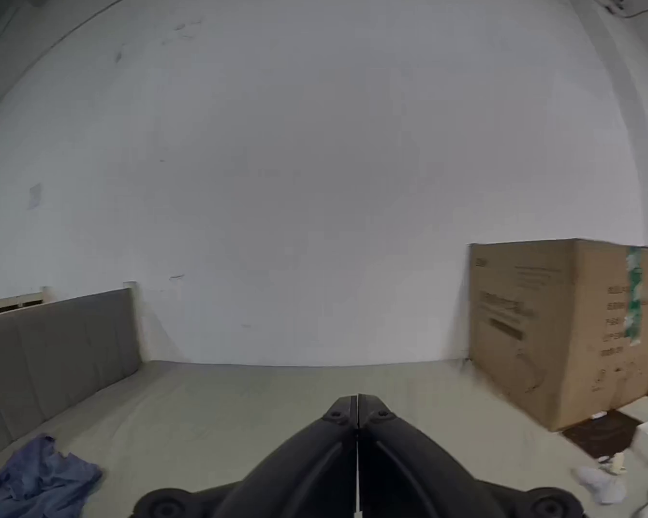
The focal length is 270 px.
the spot at x=125, y=183 camera range: 1131 millimetres
the spot at x=298, y=247 range from camera: 1077 millimetres
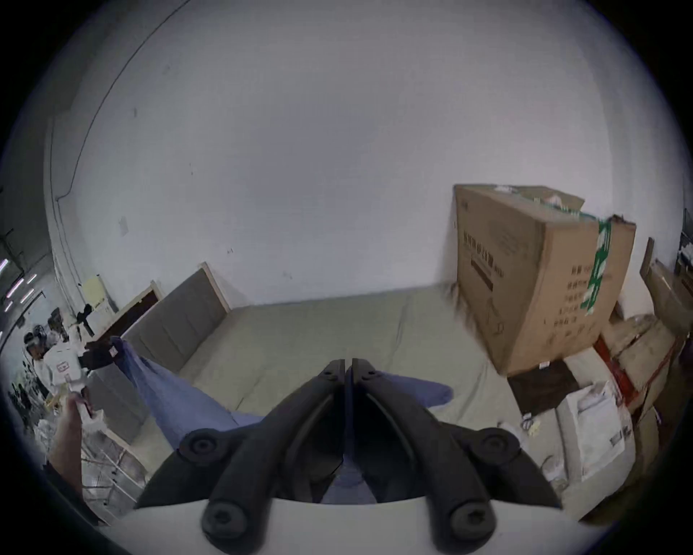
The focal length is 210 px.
the spot at x=269, y=123 camera range: 733 millimetres
the spot at x=383, y=193 range from camera: 853 millimetres
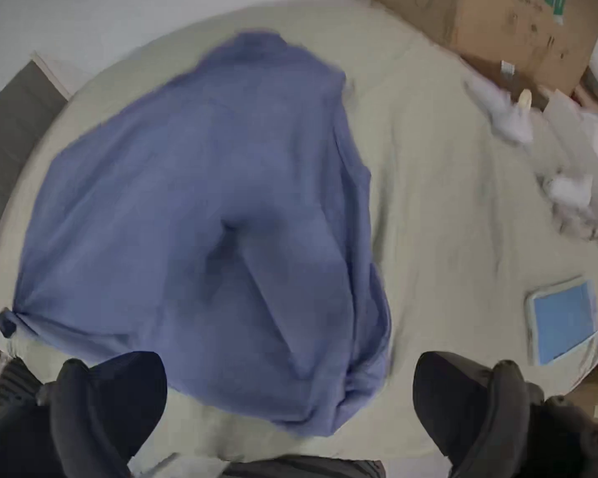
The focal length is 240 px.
the spot at x=239, y=151 camera range: 241 millimetres
the spot at x=436, y=195 range from camera: 206 millimetres
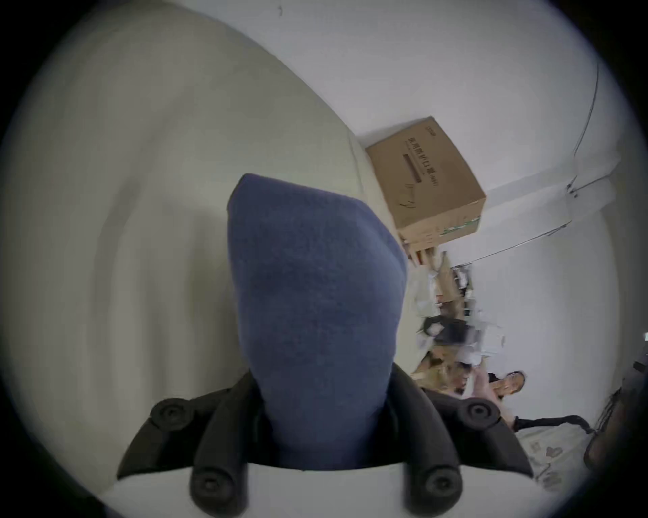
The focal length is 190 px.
the spot at x=299, y=103 camera range: 428 millimetres
the spot at x=226, y=154 range from camera: 184 millimetres
